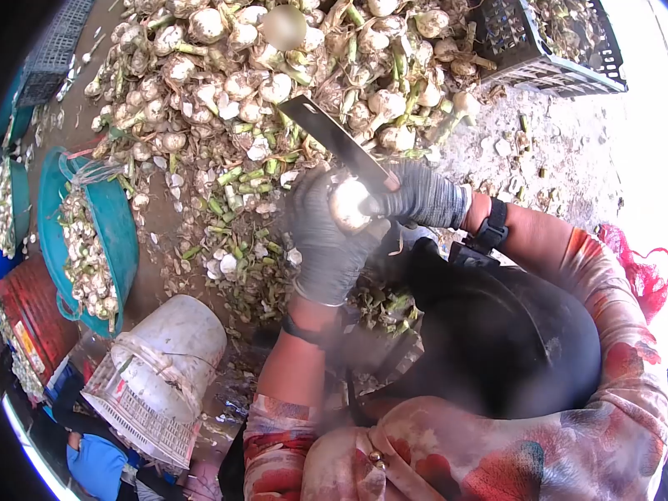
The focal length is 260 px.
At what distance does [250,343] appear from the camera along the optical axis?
65.3 cm

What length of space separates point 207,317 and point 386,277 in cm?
45.6

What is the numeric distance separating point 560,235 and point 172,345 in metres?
0.695

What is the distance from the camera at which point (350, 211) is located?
0.279m

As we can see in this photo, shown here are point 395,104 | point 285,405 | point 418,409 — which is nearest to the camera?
point 418,409

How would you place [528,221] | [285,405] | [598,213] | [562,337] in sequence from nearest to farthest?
[562,337] → [528,221] → [285,405] → [598,213]

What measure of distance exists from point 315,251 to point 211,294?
0.458m

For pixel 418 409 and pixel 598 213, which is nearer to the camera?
pixel 418 409

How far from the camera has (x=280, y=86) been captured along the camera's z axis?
33.1 cm

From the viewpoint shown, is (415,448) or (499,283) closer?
(415,448)

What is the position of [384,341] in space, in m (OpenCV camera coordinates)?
(0.128, 0.237, 0.630)

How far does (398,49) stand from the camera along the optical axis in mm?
295

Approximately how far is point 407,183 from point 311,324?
196 mm

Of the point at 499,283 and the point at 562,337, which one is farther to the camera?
the point at 499,283

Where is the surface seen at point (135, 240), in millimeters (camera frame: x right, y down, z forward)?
(-524, -29, 524)

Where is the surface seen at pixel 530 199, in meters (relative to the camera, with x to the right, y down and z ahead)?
(0.458, -0.125, 0.465)

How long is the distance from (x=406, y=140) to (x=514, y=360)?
395mm

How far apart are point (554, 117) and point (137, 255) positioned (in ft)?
3.651

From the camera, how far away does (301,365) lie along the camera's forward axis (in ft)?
0.952

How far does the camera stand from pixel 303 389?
29.3cm

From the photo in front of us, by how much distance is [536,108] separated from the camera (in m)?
0.382

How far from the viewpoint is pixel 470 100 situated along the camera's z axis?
36.2 cm

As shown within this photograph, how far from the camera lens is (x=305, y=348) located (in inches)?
11.44
